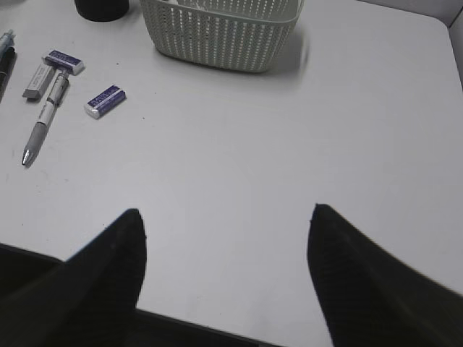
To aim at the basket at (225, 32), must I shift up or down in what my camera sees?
up
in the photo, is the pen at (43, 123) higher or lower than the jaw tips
higher
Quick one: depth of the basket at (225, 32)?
about 43.7 centimeters
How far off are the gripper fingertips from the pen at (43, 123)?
about 36.1 centimeters
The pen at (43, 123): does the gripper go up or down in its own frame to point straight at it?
down
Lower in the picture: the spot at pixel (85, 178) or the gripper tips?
the gripper tips
